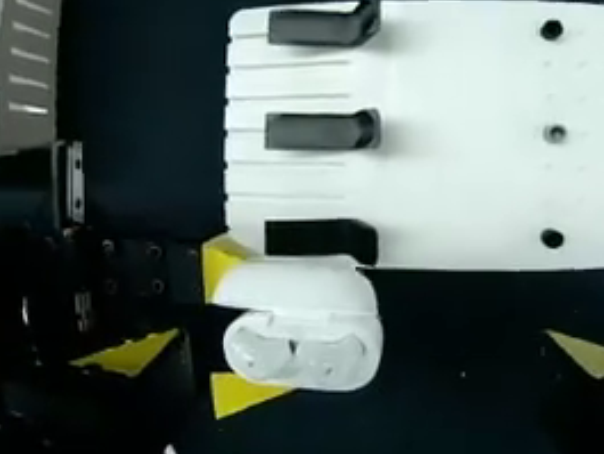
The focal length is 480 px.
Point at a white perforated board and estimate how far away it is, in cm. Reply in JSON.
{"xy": [470, 176], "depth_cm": 27.4}
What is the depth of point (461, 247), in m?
0.275
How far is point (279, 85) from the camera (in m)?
0.293
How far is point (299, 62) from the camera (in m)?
0.290
